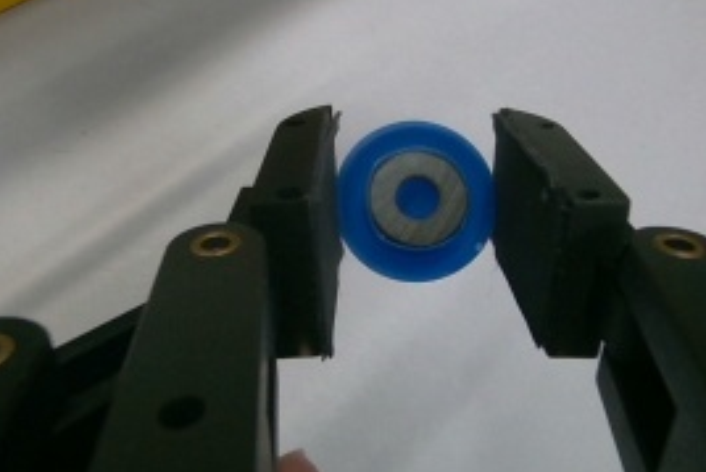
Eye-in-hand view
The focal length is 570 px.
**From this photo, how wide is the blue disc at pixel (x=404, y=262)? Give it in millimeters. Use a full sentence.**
The breadth of the blue disc at pixel (x=404, y=262) is about 26 mm.

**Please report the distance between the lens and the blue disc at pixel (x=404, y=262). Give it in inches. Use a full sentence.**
From the viewpoint of this photo, the blue disc at pixel (x=404, y=262) is 3.9 in away.

